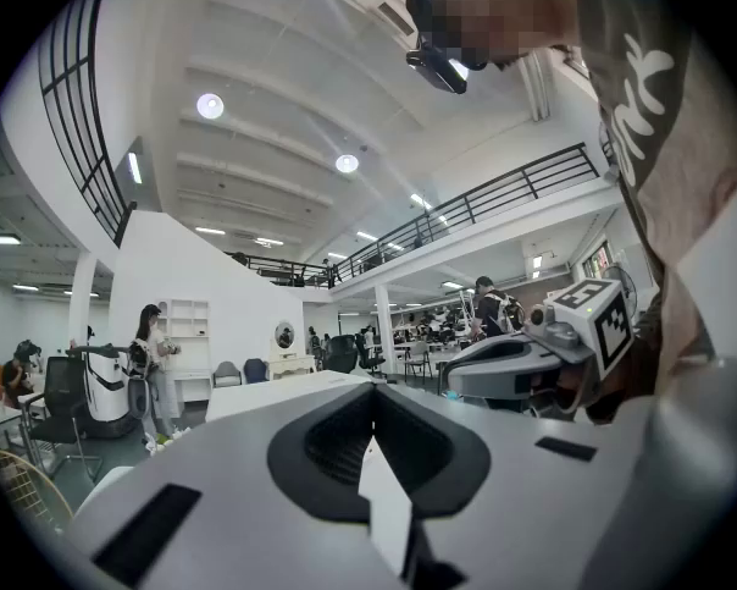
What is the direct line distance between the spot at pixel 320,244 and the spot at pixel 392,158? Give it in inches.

153.3

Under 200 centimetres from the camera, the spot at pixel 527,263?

no

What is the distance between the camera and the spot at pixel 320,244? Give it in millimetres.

6641

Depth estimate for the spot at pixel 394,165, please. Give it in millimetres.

4215

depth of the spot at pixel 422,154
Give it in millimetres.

3856

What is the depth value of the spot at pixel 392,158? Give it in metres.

4.036

